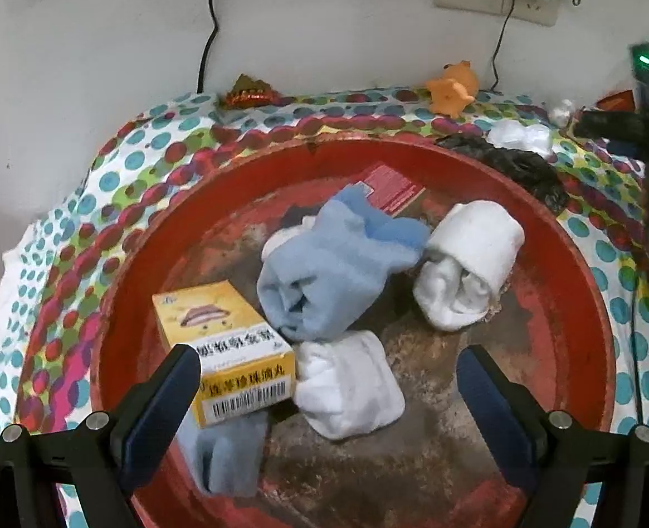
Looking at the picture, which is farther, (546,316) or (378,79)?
(378,79)

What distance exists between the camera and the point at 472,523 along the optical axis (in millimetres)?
138

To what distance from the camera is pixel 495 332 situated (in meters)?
0.205

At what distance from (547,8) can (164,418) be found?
0.516 meters

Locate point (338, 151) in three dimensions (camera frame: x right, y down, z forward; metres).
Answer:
(0.012, -0.093, 0.276)

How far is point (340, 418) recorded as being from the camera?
0.498 ft

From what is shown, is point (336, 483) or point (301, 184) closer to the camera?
point (336, 483)

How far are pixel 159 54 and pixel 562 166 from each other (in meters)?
0.490

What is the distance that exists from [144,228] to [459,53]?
16.13 inches

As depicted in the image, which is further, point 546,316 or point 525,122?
point 525,122

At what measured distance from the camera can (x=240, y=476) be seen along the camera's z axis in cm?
13.5

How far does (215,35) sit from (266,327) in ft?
1.154

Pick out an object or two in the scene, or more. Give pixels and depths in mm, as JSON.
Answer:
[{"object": "red packet", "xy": [394, 186], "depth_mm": 224}, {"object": "yellow box", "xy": [224, 349], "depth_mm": 146}, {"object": "red basin", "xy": [603, 320], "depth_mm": 159}, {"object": "white sock roll", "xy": [469, 265], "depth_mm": 185}, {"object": "blue sock", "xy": [330, 265], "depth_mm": 160}]

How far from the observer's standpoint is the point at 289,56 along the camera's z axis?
1.166 feet

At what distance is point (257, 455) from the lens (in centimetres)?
15.6

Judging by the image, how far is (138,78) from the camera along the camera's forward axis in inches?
13.94

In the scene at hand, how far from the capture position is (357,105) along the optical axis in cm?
36.9

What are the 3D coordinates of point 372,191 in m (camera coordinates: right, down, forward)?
(0.032, -0.048, 0.222)
